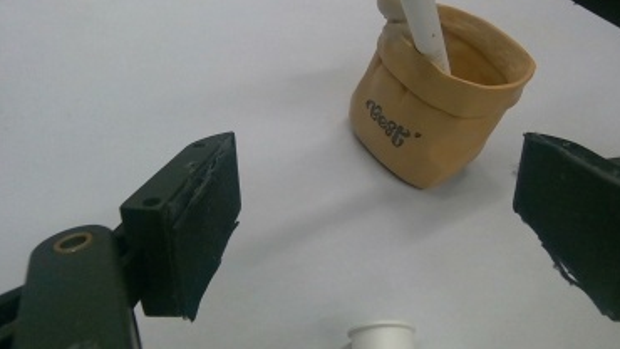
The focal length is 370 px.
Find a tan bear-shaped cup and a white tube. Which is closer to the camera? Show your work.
Tan bear-shaped cup: pixel (428, 111), depth ≈ 17.6 cm
White tube: pixel (424, 14), depth ≈ 14.8 cm
Compare the depths: 14.8 < 17.6
Closer: white tube
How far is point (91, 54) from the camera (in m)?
0.245
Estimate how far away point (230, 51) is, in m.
0.275
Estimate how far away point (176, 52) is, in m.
0.262
